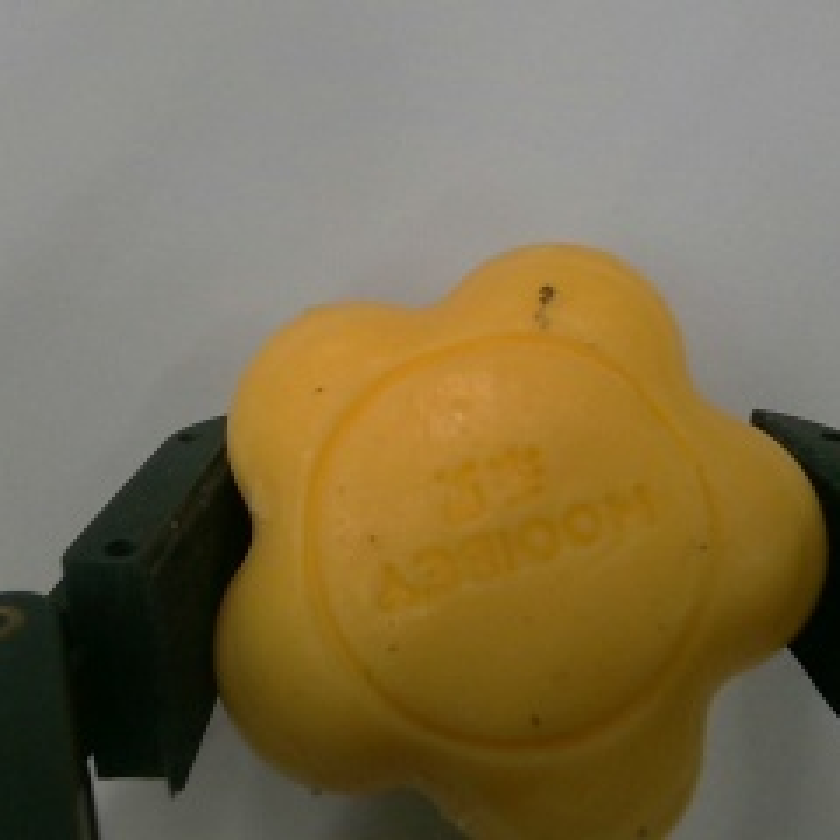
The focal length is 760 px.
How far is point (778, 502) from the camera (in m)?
0.07
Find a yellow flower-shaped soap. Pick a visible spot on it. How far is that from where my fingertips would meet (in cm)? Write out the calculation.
Where the fingertips would meet: pixel (485, 470), depth ~ 11.4 cm
Yellow flower-shaped soap: pixel (540, 547), depth ~ 6.2 cm
Forward = object depth - fingertip depth = 6.2 - 11.4 = -5.2 cm
Right of the fingertips ~ 0.0 cm
Down from the fingertips ~ 0.3 cm
Distance = sqrt(forward**2 + right**2 + down**2) = sqrt((-5.2)**2 + 0.0**2 + 0.3**2) = 5.2 cm
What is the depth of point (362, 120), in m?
0.12
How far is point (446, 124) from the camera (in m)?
0.12
